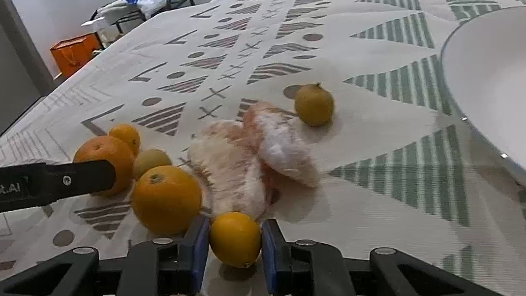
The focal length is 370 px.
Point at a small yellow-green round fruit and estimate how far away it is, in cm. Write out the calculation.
Location: (313, 106)
Edge pixels: (314, 84), (314, 127)
Apparent size = 127 - 84 = 43 px
Real size ≈ 2.7 cm
Distance from the camera = focal length * real size / apparent size = 370 * 2.7 / 43 = 23.2 cm
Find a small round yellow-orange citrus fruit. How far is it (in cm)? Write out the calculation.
Location: (235, 238)
Edge pixels: (234, 212), (236, 269)
Apparent size = sqrt((236 - 234)^2 + (269 - 212)^2) = 57 px
Real size ≈ 2.0 cm
Distance from the camera = focal length * real size / apparent size = 370 * 2.0 / 57 = 13.0 cm
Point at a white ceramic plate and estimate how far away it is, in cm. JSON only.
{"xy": [488, 88], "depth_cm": 18.3}
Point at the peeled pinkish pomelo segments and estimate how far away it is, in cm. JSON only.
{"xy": [252, 157], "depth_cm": 19.6}
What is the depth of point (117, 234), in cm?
20.3
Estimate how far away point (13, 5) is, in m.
2.156
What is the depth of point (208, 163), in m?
0.213
